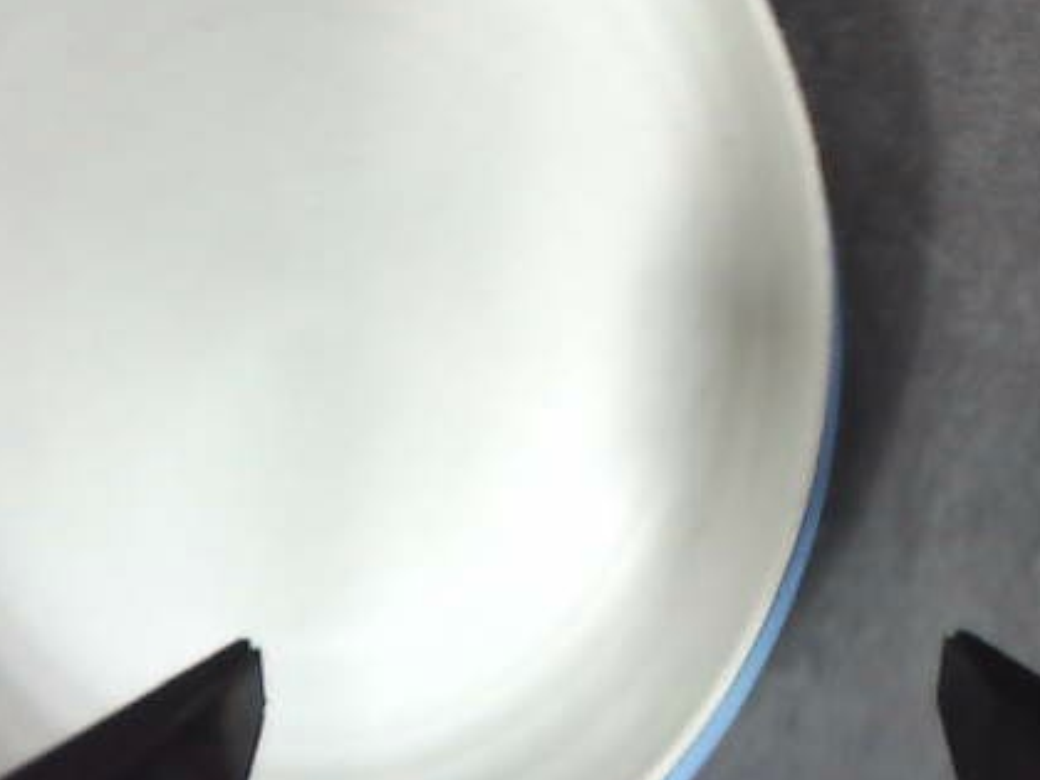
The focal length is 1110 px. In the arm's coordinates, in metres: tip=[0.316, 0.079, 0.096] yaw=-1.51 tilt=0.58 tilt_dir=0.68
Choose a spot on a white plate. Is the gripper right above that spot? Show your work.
White plate: pixel (315, 266)
Where the gripper would land: (716, 632)
Error right in the picture: about -0.082 m
Error up in the picture: about 0.063 m
Picture right, in the arm's axes = (cos(yaw), sin(yaw)) = (cos(-1.51), sin(-1.51)) = (0.061, -0.998)
Picture up, in the arm's axes = (-sin(yaw), cos(yaw)) = (0.998, 0.061)
Move = error right * picture right + error up * picture up = -0.082 * (0.061, -0.998) + 0.063 * (0.998, 0.061) = (0.058, 0.086) m
New position = tip + move = (0.316, 0.079) + (0.058, 0.086) = (0.374, 0.165) m
Length of the move = sqrt(0.058^2 + 0.086^2) = 0.104 m
Lined up (within 0.02 m)? 0.104 >= 0.02, so no
